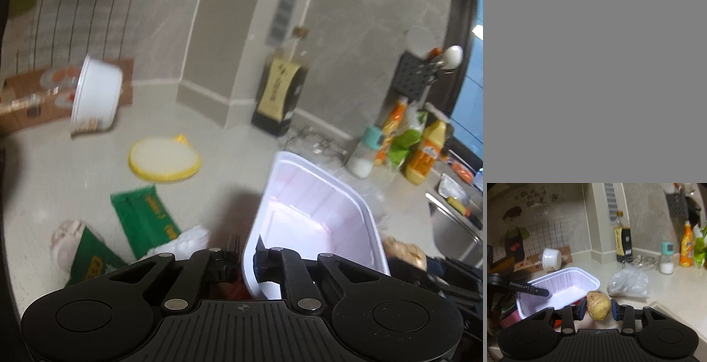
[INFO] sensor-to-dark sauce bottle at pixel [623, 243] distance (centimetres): 46.3
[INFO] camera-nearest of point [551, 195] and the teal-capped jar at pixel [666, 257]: teal-capped jar at pixel [666, 257]
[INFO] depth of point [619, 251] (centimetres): 50.4
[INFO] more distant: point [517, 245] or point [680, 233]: point [517, 245]
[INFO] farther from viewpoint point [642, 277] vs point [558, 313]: point [642, 277]
